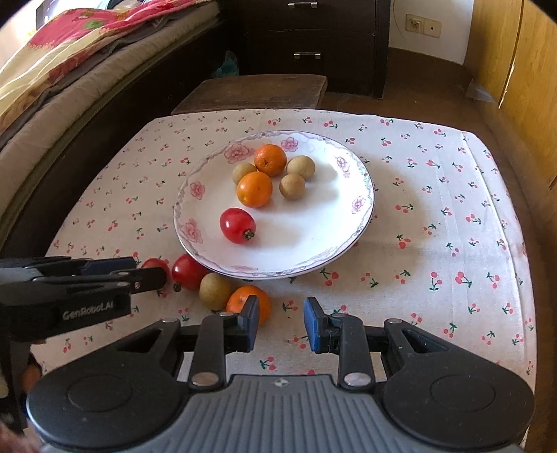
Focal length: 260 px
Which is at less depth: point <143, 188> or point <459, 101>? point <143, 188>
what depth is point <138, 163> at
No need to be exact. 339 millimetres
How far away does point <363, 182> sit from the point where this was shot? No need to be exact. 227 millimetres
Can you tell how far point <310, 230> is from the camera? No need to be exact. 232 millimetres
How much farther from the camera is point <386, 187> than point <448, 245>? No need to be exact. 50 millimetres
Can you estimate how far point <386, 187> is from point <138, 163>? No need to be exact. 346 millimetres
